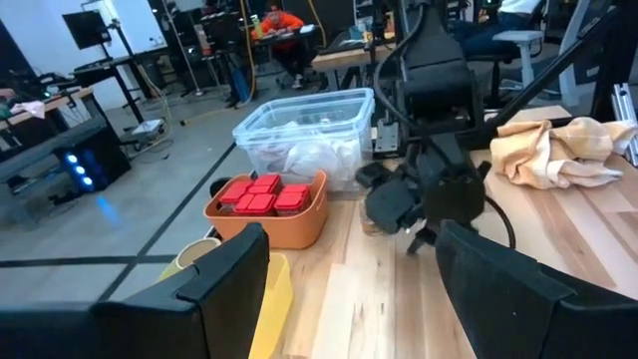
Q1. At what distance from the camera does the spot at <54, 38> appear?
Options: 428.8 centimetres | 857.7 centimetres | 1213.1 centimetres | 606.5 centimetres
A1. 428.8 centimetres

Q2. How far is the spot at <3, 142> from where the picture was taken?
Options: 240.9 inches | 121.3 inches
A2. 121.3 inches

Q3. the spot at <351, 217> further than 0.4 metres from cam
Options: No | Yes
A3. Yes

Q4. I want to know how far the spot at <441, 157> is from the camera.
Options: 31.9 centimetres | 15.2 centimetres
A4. 31.9 centimetres

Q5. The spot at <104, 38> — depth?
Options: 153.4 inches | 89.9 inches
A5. 153.4 inches

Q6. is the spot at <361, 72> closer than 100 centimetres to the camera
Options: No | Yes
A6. No

